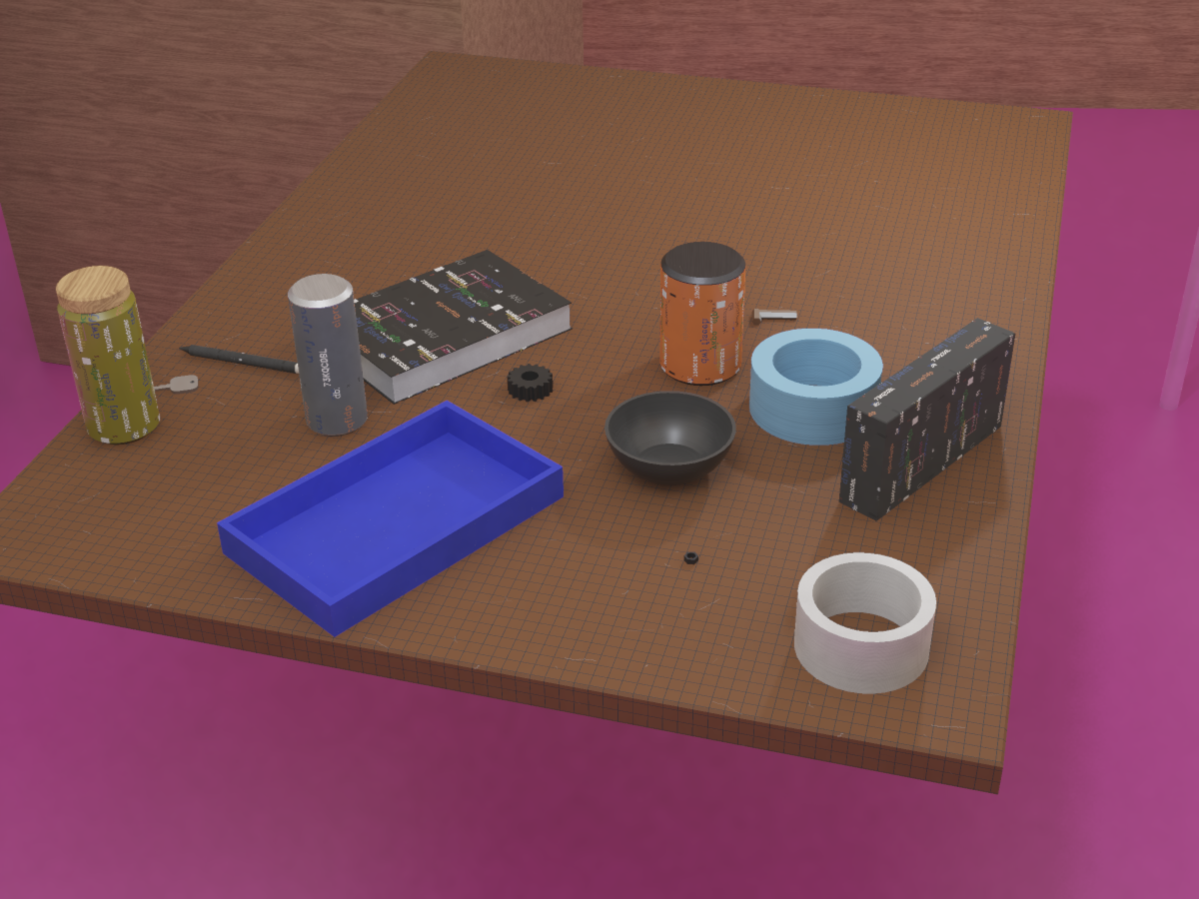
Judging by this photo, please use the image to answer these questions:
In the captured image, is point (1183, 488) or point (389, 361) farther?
point (1183, 488)

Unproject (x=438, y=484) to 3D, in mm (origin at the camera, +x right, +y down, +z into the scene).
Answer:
(-132, 29, 1322)

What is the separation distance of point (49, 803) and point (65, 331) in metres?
0.80

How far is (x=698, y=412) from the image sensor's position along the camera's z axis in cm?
135.8

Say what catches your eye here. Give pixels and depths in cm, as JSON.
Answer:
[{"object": "gear", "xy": [530, 383], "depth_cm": 142.4}, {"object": "tray", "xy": [390, 515], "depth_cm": 128.9}]

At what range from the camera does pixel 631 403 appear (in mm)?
1353

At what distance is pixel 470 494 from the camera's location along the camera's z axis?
1310 mm

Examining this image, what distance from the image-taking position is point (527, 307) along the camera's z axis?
150.3 cm

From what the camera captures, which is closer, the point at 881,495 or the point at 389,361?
the point at 881,495

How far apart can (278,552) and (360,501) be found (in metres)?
0.09

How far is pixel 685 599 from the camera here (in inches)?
47.43

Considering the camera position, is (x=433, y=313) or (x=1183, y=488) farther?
(x=1183, y=488)

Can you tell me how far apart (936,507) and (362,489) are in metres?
0.46

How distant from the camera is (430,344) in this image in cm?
145.2

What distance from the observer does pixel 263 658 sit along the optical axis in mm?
2094

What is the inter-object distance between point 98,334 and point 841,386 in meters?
0.61

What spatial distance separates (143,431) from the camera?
137.8 centimetres

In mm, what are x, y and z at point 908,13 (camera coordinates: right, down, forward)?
(648, -915, 3386)
